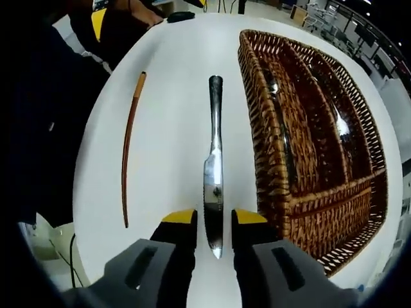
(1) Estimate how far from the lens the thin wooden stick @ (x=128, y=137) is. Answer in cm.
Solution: 15.0cm, roughly.
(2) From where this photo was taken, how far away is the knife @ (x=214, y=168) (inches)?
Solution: Somewhere near 5.2in.
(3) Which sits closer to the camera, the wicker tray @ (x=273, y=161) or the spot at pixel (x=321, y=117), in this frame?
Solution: Looks like the wicker tray @ (x=273, y=161).
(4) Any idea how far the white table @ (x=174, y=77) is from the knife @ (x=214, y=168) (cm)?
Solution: It's about 15.3cm.
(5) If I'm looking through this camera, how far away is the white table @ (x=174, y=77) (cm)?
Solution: Depth: 18.3cm.
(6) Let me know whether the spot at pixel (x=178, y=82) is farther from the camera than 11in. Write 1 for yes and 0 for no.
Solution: 0
